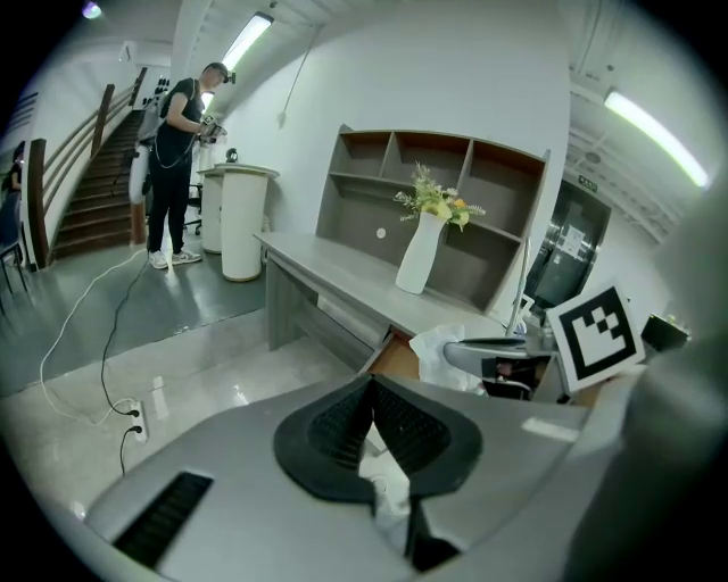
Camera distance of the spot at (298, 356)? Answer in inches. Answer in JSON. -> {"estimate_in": 39.2}
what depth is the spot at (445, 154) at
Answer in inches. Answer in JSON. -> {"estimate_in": 21.3}
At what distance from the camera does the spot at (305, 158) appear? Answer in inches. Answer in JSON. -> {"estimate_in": 38.3}
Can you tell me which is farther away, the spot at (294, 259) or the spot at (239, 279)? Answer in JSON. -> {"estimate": "spot at (239, 279)"}
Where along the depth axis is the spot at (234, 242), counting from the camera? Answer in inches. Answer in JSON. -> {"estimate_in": 35.8}
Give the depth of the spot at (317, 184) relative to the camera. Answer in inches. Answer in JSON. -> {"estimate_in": 37.7}
